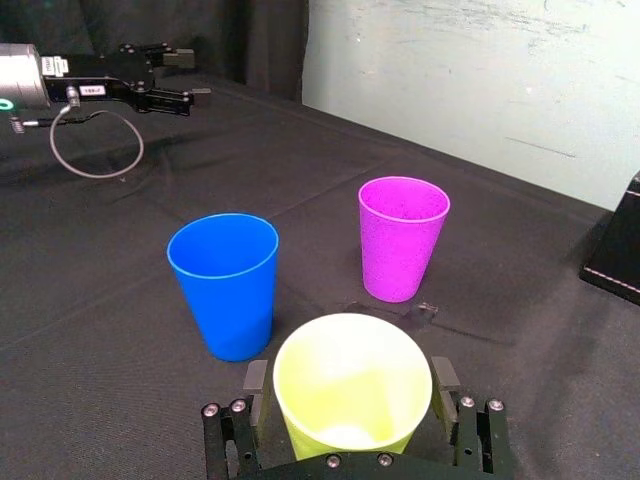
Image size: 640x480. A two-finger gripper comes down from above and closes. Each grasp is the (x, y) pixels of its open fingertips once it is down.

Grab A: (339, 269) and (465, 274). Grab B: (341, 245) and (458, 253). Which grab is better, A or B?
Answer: B

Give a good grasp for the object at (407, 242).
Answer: [[342, 223], [456, 240]]

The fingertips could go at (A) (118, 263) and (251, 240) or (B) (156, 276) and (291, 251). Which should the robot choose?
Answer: B

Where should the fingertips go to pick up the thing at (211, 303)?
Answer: [[159, 293], [296, 269]]

